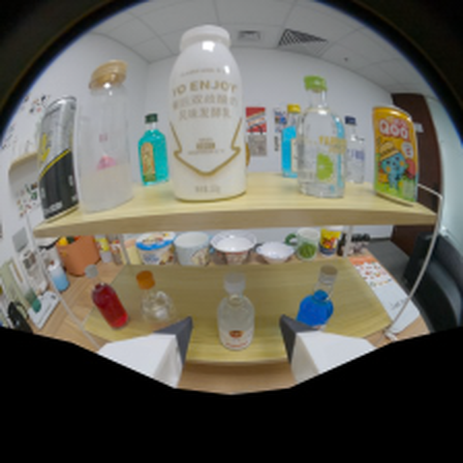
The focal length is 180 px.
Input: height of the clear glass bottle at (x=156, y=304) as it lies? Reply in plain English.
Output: In this pose, the height of the clear glass bottle at (x=156, y=304) is 0.097 metres.
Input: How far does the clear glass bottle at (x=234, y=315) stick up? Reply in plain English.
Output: The clear glass bottle at (x=234, y=315) stands 0.099 metres high.
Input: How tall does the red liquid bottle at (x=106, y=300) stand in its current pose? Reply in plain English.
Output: As it sits, the red liquid bottle at (x=106, y=300) is 0.094 metres tall.
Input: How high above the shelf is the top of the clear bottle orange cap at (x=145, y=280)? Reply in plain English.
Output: The top of the clear bottle orange cap at (x=145, y=280) is 0.098 metres above the shelf.
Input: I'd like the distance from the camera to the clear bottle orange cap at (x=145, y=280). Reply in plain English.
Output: The distance from the camera to the clear bottle orange cap at (x=145, y=280) is 0.155 metres.
